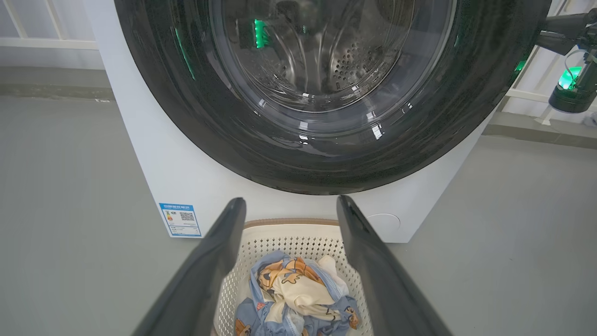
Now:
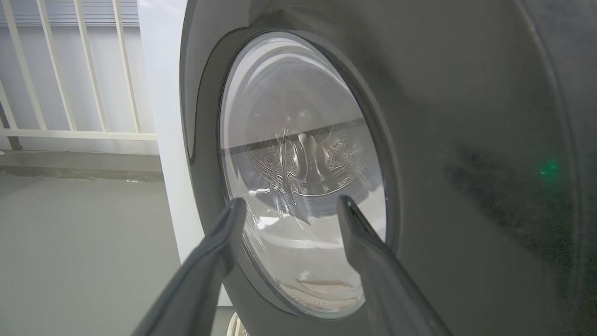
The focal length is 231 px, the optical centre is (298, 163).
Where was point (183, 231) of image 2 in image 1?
[147, 152]
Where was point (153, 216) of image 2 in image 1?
[127, 140]
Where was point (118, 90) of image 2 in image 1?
out of view
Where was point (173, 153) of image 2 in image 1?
[114, 37]
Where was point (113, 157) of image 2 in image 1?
[77, 72]
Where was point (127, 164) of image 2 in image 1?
[94, 81]
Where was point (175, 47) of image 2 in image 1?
out of view
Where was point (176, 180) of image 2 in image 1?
[125, 80]
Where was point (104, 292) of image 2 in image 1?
[72, 220]
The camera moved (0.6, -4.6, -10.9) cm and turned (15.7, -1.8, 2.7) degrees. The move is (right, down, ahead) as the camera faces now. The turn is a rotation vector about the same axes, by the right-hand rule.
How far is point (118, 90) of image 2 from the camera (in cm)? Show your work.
In image 1: out of view, so can't triangulate
Depth by eye ≈ 103.0 cm
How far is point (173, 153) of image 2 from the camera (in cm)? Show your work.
In image 1: (114, 37)
Lens distortion: too large to triangulate
Depth by eye ≈ 41.3 cm
